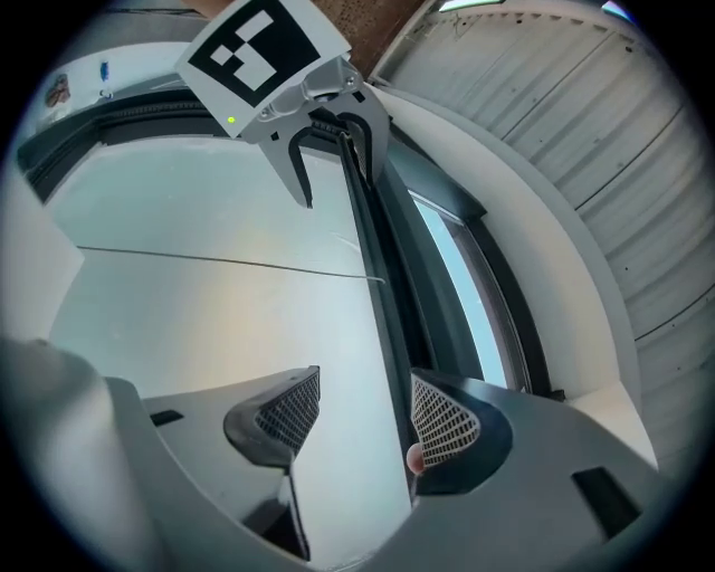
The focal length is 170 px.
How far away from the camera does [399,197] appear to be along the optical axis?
0.204 metres

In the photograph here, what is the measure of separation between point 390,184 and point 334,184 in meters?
0.174

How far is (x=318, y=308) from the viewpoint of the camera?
7.94 inches

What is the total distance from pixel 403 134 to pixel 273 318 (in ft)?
6.035

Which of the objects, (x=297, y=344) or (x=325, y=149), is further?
(x=325, y=149)

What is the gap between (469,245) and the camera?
0.711 meters

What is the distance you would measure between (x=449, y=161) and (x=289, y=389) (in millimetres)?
1313

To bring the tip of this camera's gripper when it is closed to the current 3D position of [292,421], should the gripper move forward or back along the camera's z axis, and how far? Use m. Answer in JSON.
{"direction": "back", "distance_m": 0.037}

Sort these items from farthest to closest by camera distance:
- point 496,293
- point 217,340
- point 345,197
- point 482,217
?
1. point 482,217
2. point 496,293
3. point 345,197
4. point 217,340

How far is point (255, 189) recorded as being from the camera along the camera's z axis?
0.758ft

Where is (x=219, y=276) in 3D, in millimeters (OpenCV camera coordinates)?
(-161, -11, 158)

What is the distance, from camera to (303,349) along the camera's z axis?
0.172 metres

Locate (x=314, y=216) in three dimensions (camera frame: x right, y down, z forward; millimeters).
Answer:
(-79, -118, 266)

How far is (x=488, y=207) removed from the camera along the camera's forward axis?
0.682 meters

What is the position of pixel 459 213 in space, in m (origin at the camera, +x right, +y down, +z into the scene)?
(0.449, -0.330, 0.674)

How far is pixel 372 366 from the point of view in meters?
0.199

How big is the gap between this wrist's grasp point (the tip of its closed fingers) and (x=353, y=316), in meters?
0.114

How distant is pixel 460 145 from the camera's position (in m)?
0.780

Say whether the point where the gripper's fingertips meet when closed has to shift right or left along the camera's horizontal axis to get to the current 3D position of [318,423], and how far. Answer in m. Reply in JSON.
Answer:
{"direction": "left", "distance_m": 0.037}

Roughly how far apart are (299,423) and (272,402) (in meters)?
0.034

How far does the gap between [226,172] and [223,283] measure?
22.2 cm

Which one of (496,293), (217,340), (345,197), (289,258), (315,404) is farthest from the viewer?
(496,293)

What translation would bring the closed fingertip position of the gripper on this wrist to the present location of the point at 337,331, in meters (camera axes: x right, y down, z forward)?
(-0.022, 0.002, 0.094)

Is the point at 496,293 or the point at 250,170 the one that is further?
the point at 496,293

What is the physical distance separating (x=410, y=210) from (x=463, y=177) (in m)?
0.966

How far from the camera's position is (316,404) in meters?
0.098

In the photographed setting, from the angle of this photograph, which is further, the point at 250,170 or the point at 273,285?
the point at 250,170
